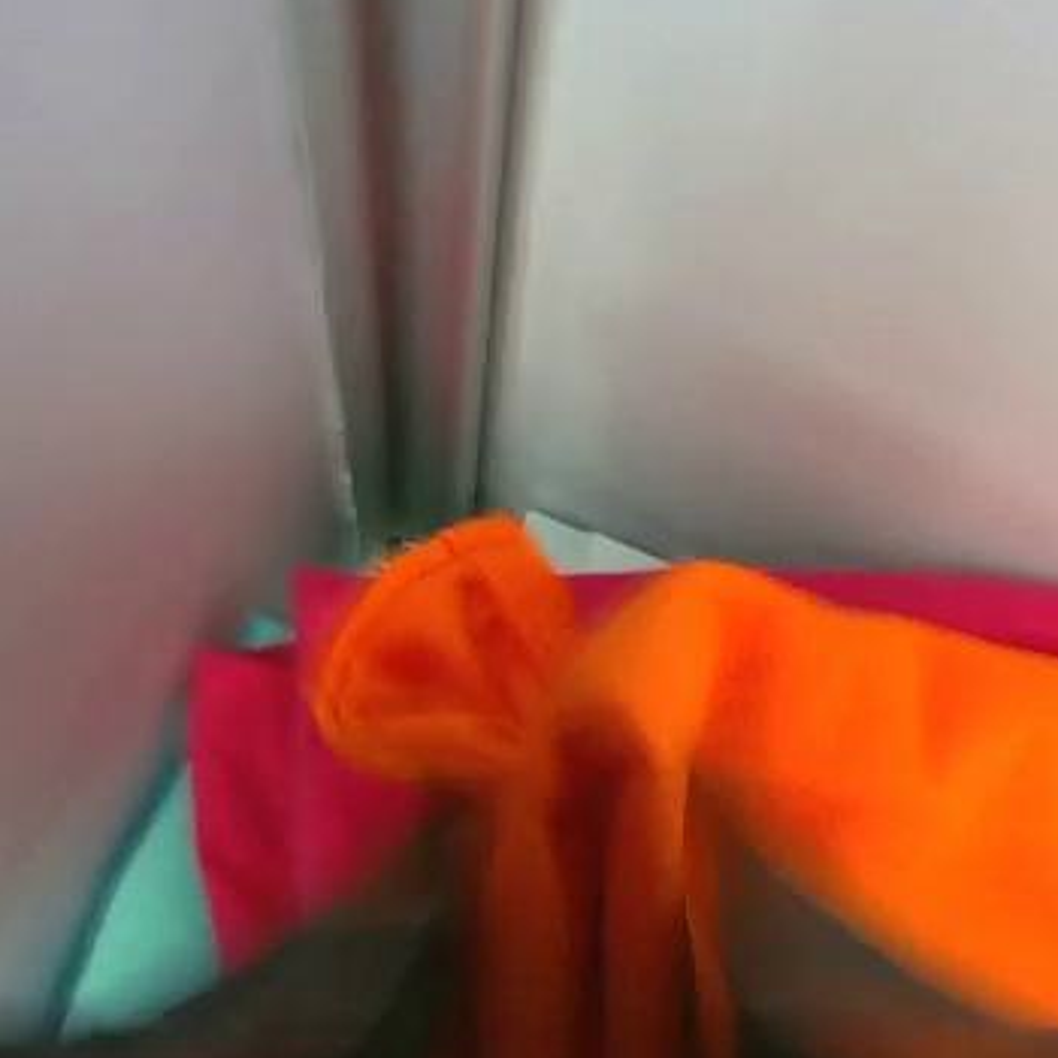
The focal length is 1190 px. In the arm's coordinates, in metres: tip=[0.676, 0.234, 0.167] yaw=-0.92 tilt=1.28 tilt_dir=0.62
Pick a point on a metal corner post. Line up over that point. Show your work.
Metal corner post: at (421, 228)
Going straight down, the gripper lands at: (578, 805)
Error right in the image ≈ -0.025 m
Error up in the image ≈ 0.109 m
Image right, in the arm's axes = (cos(yaw), sin(yaw)) = (cos(-0.92), sin(-0.92)) = (0.606, -0.796)
Image up, in the arm's axes = (-sin(yaw), cos(yaw)) = (0.796, 0.606)
Move = error right * image right + error up * image up = -0.025 * (0.606, -0.796) + 0.109 * (0.796, 0.606) = (0.072, 0.086) m
Goal = tip + move = (0.676, 0.234) + (0.072, 0.086) = (0.748, 0.320) m
Distance to move = sqrt(0.072^2 + 0.086^2) = 0.112 m
Lined up to begin with (within 0.02 m)? 0.112 >= 0.02, so no
